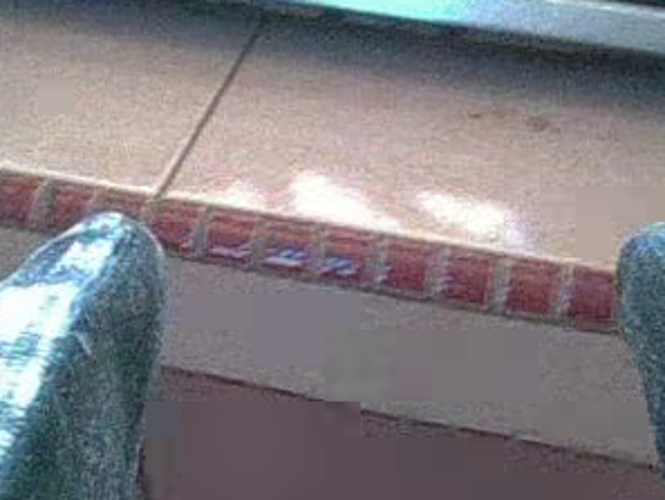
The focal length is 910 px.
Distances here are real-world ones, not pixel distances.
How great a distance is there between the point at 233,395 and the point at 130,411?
0.760 ft

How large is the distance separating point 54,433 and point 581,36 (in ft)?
0.949

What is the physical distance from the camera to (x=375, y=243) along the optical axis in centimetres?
28.1

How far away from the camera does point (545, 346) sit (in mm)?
272

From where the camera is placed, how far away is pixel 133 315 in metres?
0.088

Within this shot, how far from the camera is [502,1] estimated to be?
320mm

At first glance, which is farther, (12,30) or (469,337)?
(12,30)

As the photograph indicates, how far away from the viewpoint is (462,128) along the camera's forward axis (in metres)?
0.328

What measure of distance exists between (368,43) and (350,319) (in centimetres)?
13.7

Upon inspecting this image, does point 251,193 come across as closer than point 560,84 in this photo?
Yes

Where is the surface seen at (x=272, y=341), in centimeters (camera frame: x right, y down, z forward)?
(-2.0, 2.9, 29.5)

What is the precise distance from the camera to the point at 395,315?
279 mm

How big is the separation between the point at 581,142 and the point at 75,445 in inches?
11.00

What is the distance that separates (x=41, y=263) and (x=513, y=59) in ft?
0.993

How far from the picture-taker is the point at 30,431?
0.210ft

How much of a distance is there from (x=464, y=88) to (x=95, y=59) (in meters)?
0.147

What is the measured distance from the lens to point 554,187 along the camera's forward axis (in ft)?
0.995

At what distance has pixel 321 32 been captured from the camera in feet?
1.230

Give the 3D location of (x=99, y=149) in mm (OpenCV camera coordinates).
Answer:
(-82, -36, 315)

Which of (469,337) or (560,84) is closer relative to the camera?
(469,337)

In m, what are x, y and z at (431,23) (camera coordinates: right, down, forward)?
(0.036, -0.084, 0.331)
